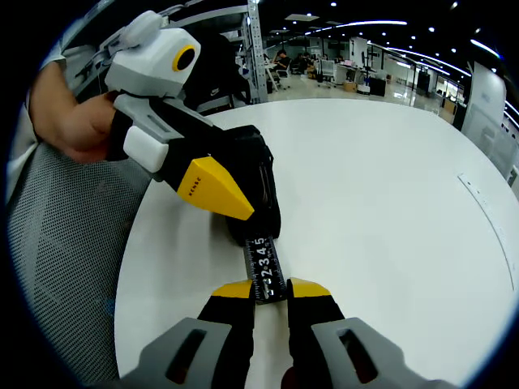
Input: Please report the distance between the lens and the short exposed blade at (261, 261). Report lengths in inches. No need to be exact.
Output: 5 in
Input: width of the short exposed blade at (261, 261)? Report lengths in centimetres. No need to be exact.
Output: 2 cm
